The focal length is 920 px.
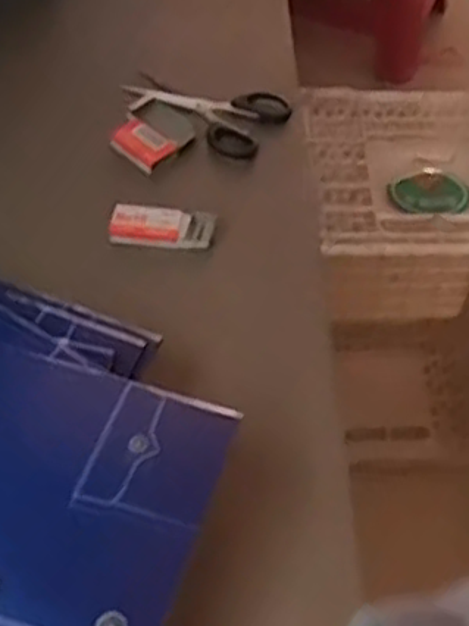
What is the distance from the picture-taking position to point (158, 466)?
51.7 centimetres

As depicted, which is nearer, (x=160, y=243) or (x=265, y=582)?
(x=265, y=582)

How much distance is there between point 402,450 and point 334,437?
823mm

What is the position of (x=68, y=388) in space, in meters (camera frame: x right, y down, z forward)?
(-0.097, 0.045, 0.549)

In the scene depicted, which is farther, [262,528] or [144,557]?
[262,528]

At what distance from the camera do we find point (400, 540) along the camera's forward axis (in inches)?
50.84

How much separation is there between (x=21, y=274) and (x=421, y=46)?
1.46 meters

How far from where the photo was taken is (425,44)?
1.91m

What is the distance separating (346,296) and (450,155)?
1.395ft

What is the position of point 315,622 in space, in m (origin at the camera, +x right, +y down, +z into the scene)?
(0.049, 0.189, 0.556)

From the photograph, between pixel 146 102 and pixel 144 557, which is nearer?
pixel 144 557

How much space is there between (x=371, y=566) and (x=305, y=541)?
72.5cm

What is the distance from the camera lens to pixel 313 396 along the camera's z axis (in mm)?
626

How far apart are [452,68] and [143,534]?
167.9 cm

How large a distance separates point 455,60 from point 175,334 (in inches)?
59.87

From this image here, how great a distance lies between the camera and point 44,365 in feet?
1.84

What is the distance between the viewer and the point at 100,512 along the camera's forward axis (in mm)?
501

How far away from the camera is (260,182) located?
2.490ft

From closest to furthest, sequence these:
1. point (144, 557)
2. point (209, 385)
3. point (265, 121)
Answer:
point (144, 557), point (209, 385), point (265, 121)

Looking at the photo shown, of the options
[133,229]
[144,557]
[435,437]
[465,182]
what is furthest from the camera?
[435,437]

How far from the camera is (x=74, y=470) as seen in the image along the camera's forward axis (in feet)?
1.69

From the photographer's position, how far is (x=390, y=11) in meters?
1.79

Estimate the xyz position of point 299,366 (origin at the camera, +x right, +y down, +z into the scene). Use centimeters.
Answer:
(4.5, 3.7, 63.4)
